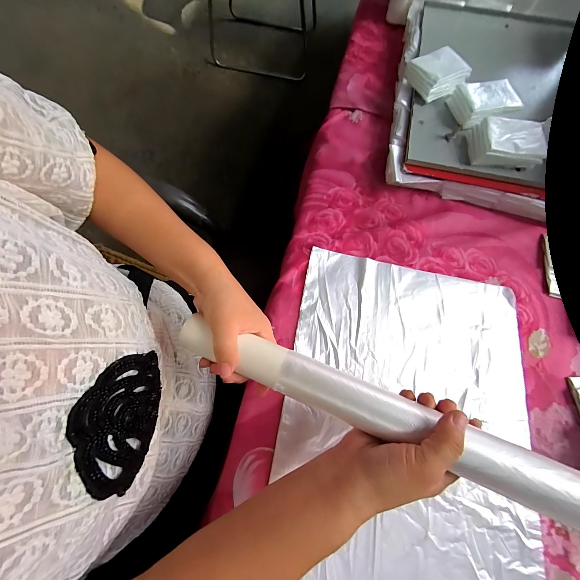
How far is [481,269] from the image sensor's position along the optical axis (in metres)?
0.376

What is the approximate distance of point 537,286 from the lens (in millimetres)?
370

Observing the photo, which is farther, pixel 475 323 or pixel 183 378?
pixel 475 323

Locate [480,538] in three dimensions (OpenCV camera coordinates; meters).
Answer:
(0.198, 0.258, 0.271)

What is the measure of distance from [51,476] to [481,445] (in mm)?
297

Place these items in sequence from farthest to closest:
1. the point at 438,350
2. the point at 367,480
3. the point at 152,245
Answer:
the point at 438,350 > the point at 152,245 > the point at 367,480

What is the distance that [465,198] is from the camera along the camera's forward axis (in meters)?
0.404

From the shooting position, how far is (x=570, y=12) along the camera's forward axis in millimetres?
462

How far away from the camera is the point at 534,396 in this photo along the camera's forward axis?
321 mm

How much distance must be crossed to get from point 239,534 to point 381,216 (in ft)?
1.332

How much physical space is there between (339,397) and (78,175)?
293 millimetres

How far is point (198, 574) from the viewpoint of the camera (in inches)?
7.74

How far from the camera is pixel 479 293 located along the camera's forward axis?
362 mm

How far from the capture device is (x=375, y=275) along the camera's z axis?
368mm

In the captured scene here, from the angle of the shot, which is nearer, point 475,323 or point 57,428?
point 57,428

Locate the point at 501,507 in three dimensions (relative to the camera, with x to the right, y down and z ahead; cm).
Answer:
(22.9, 23.5, 28.2)

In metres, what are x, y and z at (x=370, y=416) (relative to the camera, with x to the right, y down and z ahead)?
(0.068, 0.107, 0.221)

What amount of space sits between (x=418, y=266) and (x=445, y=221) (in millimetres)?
91

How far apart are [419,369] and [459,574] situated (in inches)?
7.72

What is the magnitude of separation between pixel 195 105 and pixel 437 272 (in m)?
1.709

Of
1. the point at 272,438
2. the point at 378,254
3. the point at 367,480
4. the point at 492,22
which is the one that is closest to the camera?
the point at 367,480

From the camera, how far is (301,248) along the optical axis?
1.248 ft
